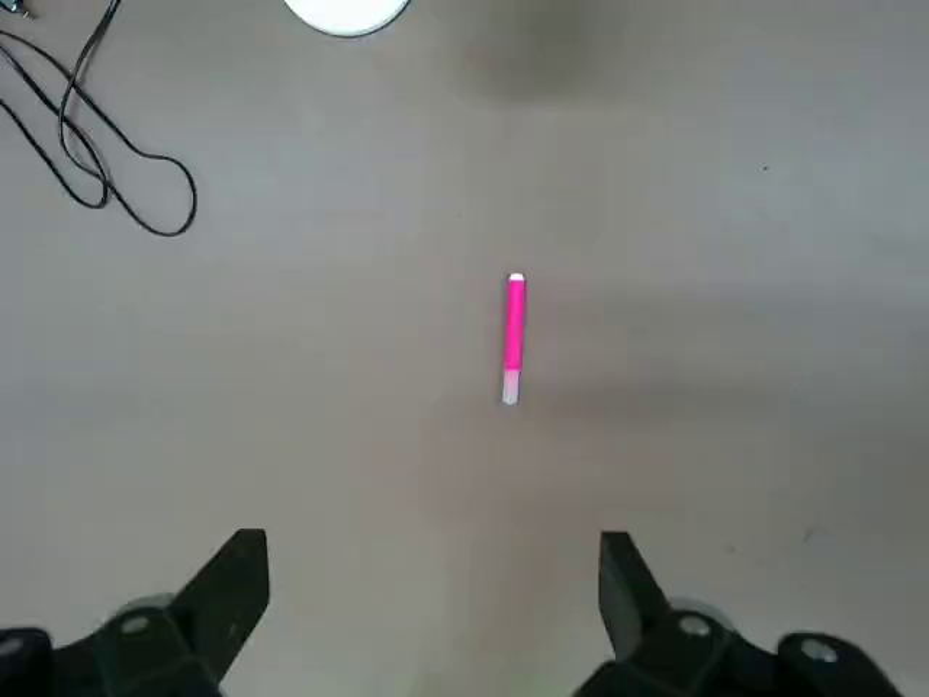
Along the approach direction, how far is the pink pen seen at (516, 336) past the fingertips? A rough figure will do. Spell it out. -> Forty-three centimetres.
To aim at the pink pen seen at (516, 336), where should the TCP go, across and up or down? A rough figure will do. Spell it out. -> Right five centimetres and up two centimetres.
